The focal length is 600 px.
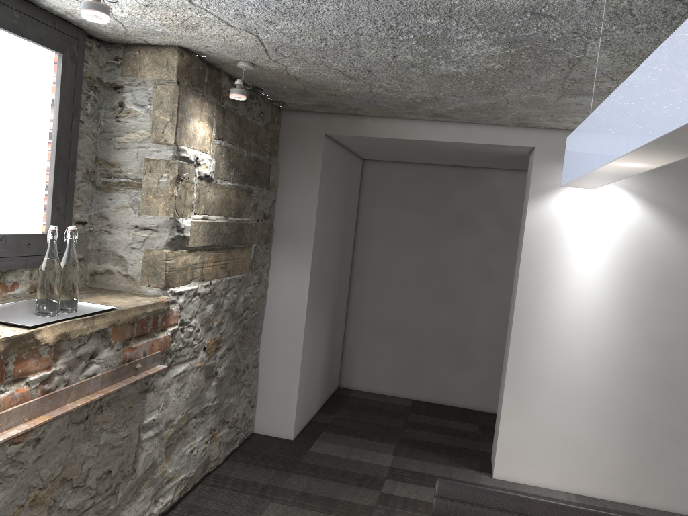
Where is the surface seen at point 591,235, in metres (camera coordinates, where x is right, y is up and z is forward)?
(1.45, 0.13, 3.49)

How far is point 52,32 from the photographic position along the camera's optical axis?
2253 millimetres

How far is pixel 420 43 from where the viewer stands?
213cm

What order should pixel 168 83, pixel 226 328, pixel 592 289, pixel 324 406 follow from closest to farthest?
pixel 168 83 → pixel 226 328 → pixel 592 289 → pixel 324 406

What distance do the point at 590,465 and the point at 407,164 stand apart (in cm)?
269

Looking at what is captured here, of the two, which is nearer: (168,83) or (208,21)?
(208,21)

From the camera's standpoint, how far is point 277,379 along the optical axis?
3945 mm

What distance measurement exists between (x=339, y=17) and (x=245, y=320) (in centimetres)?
207

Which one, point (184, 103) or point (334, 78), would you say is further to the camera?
point (334, 78)

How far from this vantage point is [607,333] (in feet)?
11.5

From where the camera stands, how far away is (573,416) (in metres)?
3.56

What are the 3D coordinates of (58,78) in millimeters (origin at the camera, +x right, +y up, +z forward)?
(-1120, 701, 2334)

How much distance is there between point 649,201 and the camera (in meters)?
3.42

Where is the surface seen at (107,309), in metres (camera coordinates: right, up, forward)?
(-0.86, -0.19, 2.16)

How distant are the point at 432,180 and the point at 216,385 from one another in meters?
2.65

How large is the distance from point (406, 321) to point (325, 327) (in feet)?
3.04

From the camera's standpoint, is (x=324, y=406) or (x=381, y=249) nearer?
(x=324, y=406)

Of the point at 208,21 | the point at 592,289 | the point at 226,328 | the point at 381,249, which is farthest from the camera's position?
the point at 381,249

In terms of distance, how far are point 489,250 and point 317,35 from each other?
316cm

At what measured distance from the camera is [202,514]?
2.89m

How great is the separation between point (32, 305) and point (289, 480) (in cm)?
182

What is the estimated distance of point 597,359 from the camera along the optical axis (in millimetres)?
3517

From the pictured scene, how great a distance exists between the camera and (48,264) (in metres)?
1.95
